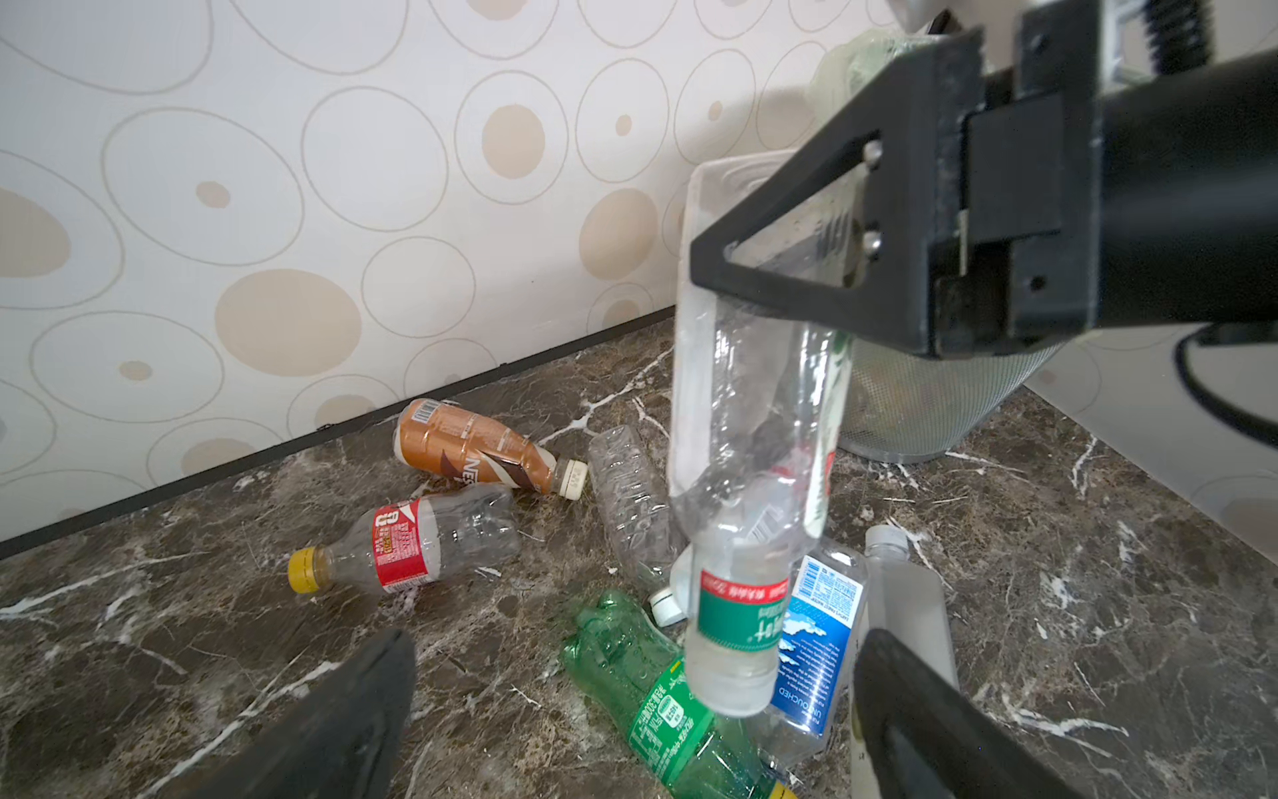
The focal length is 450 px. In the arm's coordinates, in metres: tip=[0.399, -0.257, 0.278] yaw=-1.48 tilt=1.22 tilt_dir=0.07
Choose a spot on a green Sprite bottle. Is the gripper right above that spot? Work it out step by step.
Green Sprite bottle: pixel (623, 661)
Going straight down, the gripper lands at: (608, 786)
Offset right in the picture ≈ 0.007 m
Offset up in the picture ≈ 0.054 m
Picture right, in the arm's axes = (cos(yaw), sin(yaw)) = (cos(-1.48), sin(-1.48)) = (0.091, -0.996)
Picture up, in the arm's axes = (-sin(yaw), cos(yaw)) = (0.996, 0.091)
Move = offset right · picture right + offset up · picture up = 0.007 · (0.091, -0.996) + 0.054 · (0.996, 0.091) = (0.054, -0.002) m
New position = tip + move = (0.399, -0.257) + (0.054, -0.002) = (0.453, -0.259) m
Length of the move = √(0.054² + (-0.002)²) = 0.054 m
Lined up (within 0.02 m)? 0.054 ≥ 0.02, so no
